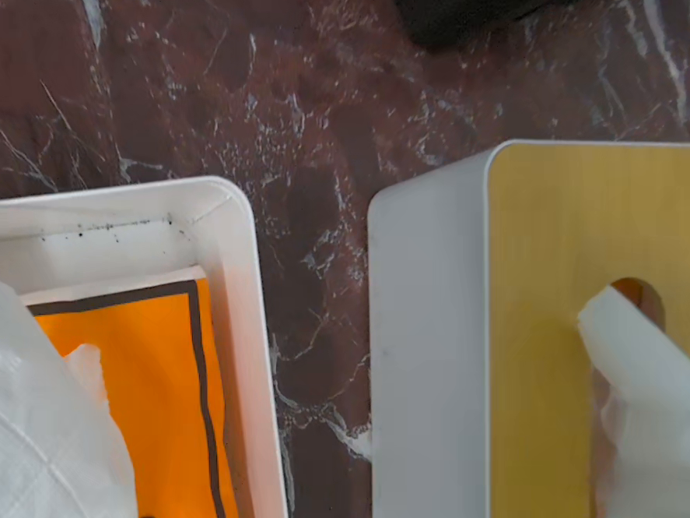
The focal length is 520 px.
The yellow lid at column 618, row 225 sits 9.2 inches from the camera.
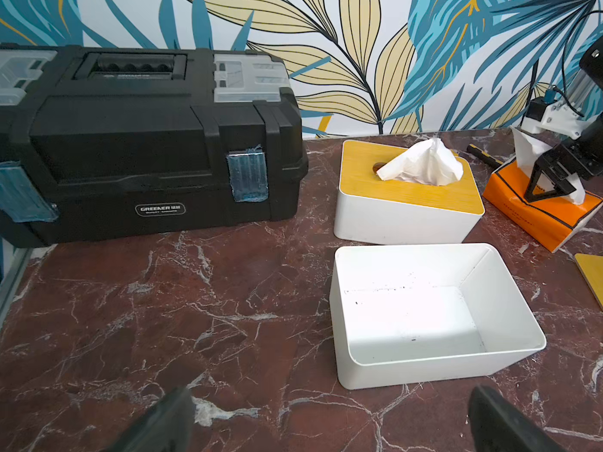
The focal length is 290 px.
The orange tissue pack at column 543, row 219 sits 18.0 inches from the camera.
